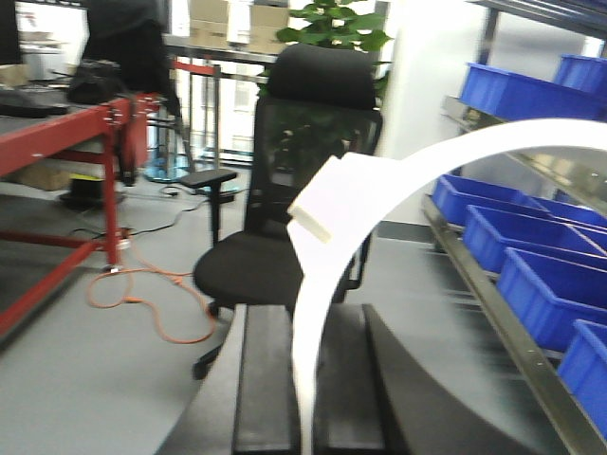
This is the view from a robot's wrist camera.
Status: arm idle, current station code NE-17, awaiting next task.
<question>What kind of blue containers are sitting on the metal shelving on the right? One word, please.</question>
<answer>Bins</answer>
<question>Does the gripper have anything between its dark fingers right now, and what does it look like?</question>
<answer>Yes, there's a long, curved white strip between its fingers.</answer>
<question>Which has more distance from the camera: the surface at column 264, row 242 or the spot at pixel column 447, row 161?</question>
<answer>surface at column 264, row 242</answer>
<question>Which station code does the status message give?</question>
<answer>The station code is NE-17.</answer>
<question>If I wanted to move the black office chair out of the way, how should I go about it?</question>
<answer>Hold it by the backrest and move it slowly, keeping its base clear of the orange cord on the floor.</answer>
